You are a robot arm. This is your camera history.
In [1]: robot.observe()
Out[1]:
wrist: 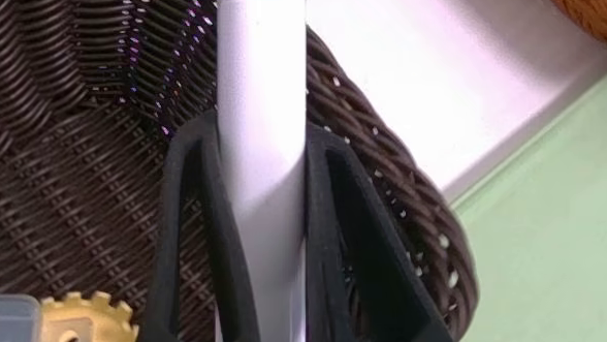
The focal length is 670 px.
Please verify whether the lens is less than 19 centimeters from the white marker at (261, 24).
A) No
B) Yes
B

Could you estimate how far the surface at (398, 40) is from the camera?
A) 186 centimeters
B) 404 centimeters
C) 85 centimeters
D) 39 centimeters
D

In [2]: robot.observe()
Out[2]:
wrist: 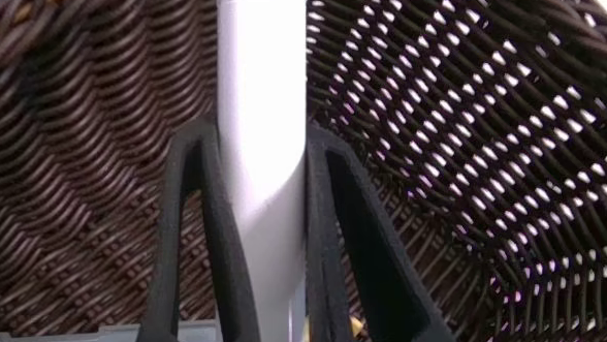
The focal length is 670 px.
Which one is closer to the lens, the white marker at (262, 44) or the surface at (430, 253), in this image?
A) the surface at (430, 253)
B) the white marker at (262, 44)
B

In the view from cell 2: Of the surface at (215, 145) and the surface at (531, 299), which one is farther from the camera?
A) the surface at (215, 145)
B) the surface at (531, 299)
B

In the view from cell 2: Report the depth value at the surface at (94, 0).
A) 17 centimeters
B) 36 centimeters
A

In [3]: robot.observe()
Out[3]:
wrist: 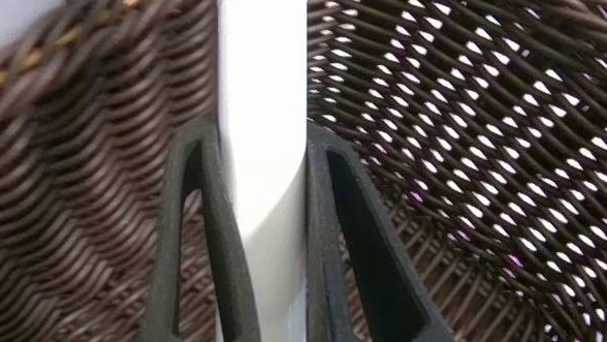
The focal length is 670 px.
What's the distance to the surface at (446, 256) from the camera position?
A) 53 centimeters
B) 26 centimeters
B

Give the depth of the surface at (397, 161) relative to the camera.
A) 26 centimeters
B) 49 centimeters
A

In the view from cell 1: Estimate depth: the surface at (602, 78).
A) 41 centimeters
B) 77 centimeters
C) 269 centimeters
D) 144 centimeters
A

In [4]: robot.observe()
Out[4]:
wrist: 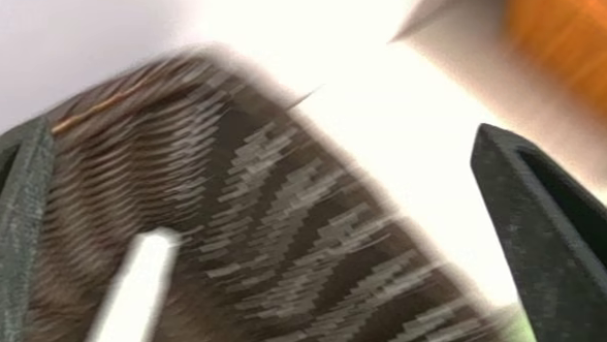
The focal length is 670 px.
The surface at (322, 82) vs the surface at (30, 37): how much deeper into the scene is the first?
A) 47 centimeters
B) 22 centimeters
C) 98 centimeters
B

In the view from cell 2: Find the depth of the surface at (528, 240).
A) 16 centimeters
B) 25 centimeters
B

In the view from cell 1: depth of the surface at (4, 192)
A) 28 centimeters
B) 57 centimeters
A

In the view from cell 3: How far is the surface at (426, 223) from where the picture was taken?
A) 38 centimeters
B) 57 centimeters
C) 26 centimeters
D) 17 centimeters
C

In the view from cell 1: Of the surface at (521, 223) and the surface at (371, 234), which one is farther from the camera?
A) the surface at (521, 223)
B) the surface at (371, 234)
A

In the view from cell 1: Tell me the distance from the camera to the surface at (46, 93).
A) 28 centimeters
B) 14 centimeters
A

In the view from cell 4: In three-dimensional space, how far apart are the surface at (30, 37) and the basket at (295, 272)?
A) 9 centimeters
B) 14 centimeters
B

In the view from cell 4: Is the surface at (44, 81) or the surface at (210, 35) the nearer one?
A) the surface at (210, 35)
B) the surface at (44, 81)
B

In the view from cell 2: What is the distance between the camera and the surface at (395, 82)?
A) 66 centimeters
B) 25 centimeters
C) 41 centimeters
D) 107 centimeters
B

